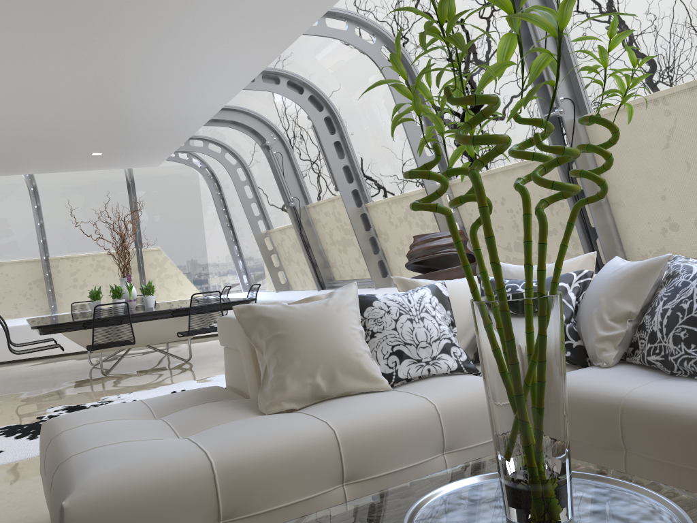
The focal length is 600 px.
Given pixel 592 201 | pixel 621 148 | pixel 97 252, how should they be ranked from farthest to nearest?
pixel 97 252 > pixel 621 148 > pixel 592 201

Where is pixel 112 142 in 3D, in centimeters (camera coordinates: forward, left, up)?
(764, 299, 150)

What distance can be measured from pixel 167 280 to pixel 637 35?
9121mm

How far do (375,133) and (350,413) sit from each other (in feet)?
15.1

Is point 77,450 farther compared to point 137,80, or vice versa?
point 137,80

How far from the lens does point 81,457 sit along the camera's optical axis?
211 cm

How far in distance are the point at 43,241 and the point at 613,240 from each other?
9.37m

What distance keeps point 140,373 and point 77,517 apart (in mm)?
5895

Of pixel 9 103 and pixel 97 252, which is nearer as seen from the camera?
pixel 9 103

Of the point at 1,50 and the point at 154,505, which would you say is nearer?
the point at 154,505

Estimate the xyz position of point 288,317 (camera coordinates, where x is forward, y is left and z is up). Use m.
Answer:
(2.68, 0.27, -0.25)

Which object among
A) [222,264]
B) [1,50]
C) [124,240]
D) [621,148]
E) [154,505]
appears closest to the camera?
[154,505]

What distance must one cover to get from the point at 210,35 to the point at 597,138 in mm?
2958

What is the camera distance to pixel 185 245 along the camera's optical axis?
11.1 meters

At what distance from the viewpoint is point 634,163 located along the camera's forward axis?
4.09 m

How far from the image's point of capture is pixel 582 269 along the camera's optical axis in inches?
129

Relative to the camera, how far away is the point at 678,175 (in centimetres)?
388

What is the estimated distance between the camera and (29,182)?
32.9ft

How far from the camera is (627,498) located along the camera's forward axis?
57.0 inches

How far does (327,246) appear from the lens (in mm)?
8258

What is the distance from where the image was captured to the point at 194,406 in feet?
9.04

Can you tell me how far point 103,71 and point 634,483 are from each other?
507 centimetres

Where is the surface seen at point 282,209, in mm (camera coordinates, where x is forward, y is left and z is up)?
(9162, 997, 790)
